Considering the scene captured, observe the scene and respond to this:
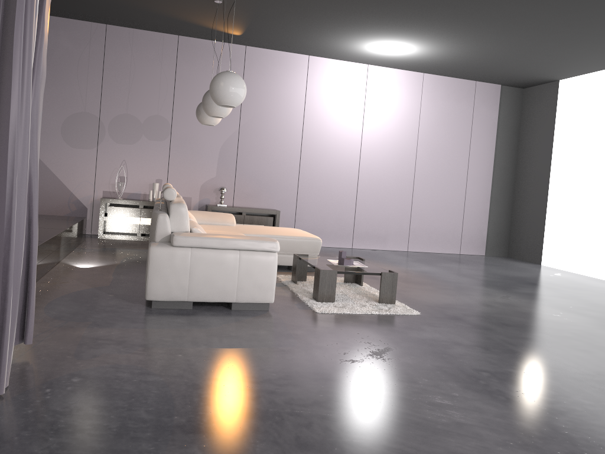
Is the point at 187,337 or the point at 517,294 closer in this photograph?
the point at 187,337

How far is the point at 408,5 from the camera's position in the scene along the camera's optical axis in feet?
18.6

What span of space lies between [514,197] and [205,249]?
281 inches

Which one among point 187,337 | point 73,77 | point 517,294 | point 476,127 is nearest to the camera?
point 187,337

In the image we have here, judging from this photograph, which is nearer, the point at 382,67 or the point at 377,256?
the point at 377,256

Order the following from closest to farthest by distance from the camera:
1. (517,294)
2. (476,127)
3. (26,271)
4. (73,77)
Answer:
(26,271), (517,294), (73,77), (476,127)

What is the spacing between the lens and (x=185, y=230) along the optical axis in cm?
397

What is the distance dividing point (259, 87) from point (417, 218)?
3408 mm

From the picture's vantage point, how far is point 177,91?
7723 mm

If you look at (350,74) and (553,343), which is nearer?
(553,343)

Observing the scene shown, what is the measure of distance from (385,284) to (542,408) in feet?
6.65

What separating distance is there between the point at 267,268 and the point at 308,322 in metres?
0.50

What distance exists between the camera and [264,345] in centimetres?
309

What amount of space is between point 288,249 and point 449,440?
3.80 m

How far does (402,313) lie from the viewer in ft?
13.7

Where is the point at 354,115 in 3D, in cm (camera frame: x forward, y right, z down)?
(846, 84, -138)

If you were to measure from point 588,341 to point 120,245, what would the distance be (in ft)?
17.3

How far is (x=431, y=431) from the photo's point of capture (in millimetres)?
2139

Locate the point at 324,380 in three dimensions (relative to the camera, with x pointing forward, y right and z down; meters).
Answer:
(2.61, 0.11, 0.89)

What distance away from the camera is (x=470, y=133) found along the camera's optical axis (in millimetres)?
9022

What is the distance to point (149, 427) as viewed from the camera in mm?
1974

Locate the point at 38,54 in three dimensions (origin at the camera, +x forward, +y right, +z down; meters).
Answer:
(2.55, -1.28, -0.71)

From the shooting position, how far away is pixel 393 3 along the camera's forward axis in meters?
5.65
